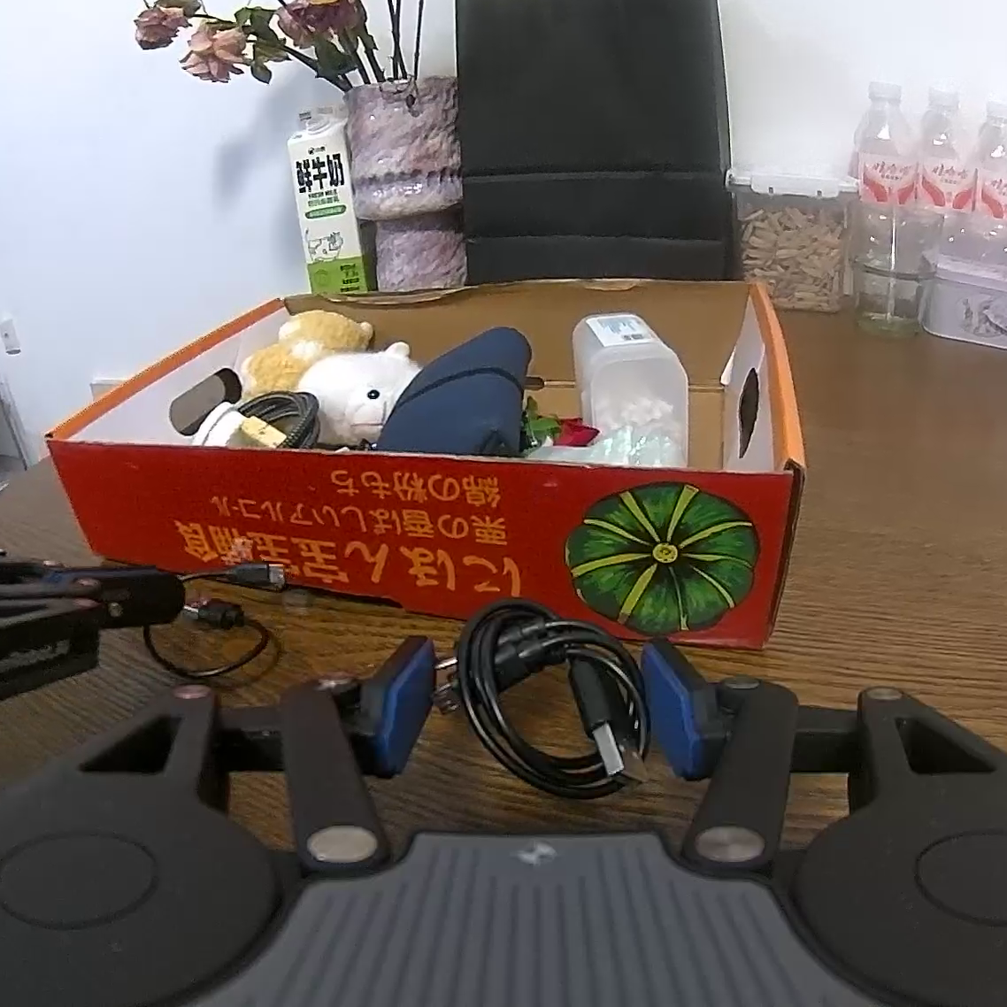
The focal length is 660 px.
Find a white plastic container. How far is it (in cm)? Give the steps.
Position in the image: (628, 373)
Endpoints: (579, 389), (687, 389)
Span in the image = 687 - 579 = 108 px
True span ~ 4.8 cm
Distance from the camera = focal length * true span / span in the image = 660 * 4.8 / 108 = 29.3 cm
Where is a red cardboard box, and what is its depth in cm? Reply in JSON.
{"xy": [682, 553], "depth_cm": 19.6}
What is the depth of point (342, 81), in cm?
58.1
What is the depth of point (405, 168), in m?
0.603
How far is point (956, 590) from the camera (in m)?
0.228
